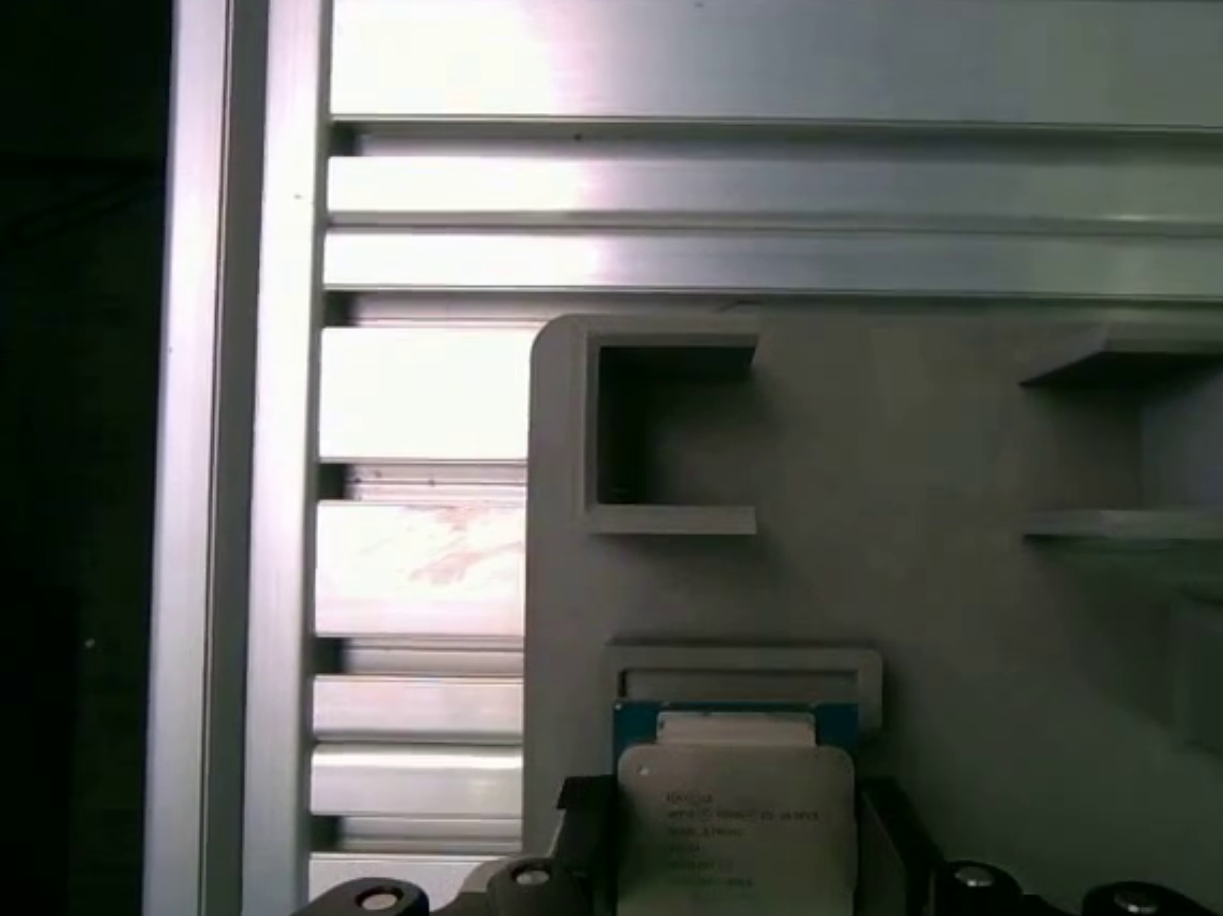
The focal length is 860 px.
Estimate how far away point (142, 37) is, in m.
1.045
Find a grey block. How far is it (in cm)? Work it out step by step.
Pixel: (1198, 400)
Endpoints: (1157, 329), (1157, 539)
Apparent size = 539 - 329 = 210 px
Real size: about 3.8 cm
Distance from the camera = focal length * real size / apparent size = 860 * 3.8 / 210 = 15.6 cm
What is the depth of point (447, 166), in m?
0.199
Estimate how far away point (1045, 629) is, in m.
0.186
